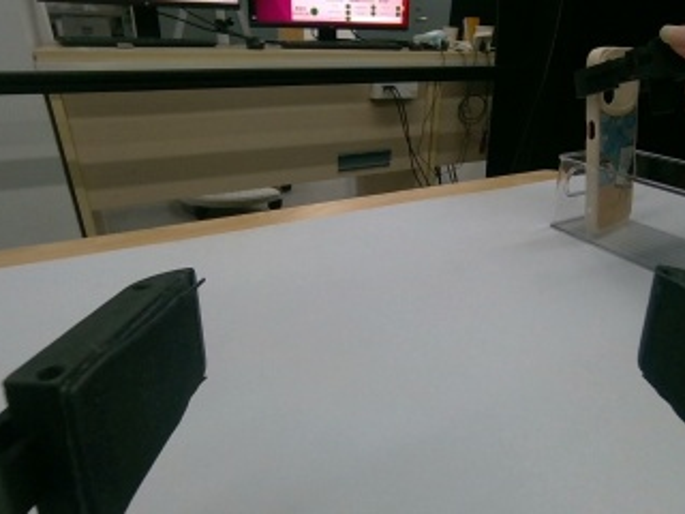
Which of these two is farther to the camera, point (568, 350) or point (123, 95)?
point (123, 95)

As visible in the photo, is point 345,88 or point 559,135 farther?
point 345,88

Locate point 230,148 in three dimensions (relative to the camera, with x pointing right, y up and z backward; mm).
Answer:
(-346, 335, -1464)

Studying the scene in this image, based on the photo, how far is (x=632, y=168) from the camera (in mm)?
437

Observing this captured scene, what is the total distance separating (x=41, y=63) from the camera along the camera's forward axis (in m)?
1.168

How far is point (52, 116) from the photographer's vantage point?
123.9 centimetres

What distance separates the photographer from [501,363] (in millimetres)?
272

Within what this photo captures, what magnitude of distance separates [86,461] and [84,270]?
36.7 cm

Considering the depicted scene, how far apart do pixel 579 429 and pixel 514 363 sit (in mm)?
55

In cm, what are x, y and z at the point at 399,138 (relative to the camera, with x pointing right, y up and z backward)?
(20.9, 43.4, -168.8)

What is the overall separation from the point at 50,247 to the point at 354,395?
374 mm

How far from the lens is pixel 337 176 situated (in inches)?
65.30

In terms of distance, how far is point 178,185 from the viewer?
1454 mm

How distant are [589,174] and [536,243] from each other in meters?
0.081

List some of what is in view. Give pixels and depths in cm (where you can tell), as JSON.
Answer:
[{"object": "clear acrylic tray", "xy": [666, 245]}, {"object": "phone case", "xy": [609, 138], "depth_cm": 41.6}]

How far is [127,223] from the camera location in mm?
2030

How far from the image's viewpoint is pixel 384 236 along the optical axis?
0.447 metres

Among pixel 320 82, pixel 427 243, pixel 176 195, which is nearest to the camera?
pixel 427 243
